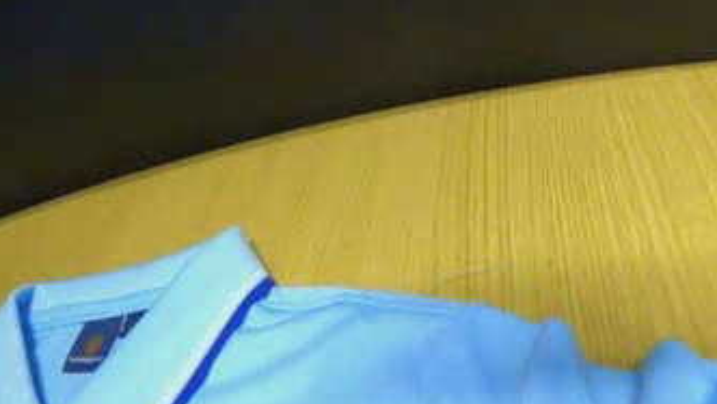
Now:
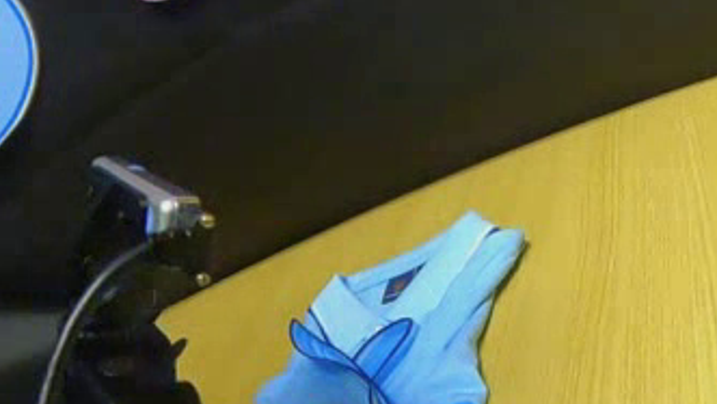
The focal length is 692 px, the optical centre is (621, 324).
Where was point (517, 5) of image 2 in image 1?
out of view
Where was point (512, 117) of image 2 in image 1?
[313, 67]
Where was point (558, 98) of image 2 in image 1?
[402, 45]
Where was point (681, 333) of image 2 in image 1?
out of view
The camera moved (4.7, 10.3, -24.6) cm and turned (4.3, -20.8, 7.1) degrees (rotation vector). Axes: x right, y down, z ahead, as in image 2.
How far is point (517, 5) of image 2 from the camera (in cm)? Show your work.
In image 1: out of view, so can't triangulate
Depth: about 48.3 cm
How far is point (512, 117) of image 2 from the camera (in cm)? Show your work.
In image 1: (313, 67)
Lens distortion: too large to triangulate
Depth: about 57.3 cm
